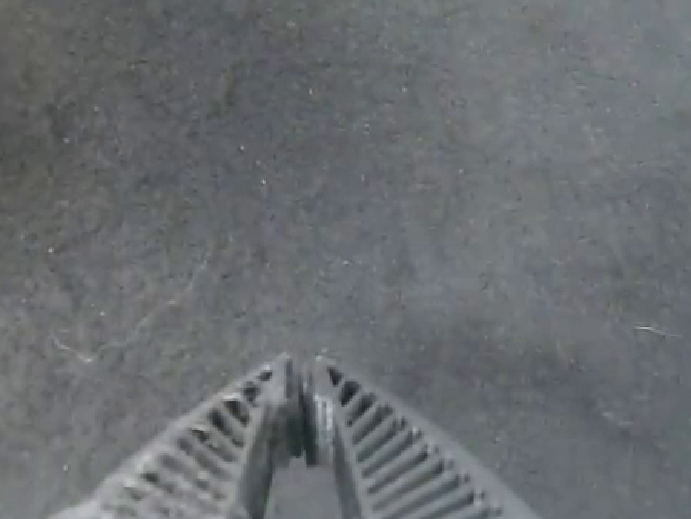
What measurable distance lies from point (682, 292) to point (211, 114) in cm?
13.8

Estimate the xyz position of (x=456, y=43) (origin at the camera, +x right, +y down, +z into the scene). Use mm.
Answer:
(33, -65, 212)

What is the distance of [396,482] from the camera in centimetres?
9.9

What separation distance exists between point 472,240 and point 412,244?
0.054 ft

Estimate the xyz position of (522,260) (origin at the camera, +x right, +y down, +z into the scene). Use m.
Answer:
(0.048, 0.000, 0.188)

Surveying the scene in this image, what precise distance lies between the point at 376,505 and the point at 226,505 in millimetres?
21

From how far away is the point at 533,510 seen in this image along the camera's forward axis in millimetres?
166

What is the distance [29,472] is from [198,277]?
0.060 meters

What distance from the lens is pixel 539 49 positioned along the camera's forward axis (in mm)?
213

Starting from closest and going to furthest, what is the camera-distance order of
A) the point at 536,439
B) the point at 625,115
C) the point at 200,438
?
the point at 200,438 < the point at 536,439 < the point at 625,115

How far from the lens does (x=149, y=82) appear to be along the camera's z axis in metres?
0.200

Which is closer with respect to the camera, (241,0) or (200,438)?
(200,438)

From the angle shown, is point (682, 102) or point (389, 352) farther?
point (682, 102)

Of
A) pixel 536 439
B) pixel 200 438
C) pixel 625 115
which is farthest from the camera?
pixel 625 115

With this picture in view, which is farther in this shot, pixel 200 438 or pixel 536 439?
pixel 536 439

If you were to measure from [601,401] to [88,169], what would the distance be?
0.484 ft

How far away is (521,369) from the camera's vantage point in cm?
17.8

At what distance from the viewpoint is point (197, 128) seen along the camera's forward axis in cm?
19.6

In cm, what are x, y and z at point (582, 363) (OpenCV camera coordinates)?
(6.1, 2.7, 17.9)

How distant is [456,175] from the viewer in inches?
7.72

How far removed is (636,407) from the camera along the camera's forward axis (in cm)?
17.6

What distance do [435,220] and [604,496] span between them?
0.082 m

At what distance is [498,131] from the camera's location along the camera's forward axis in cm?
20.2
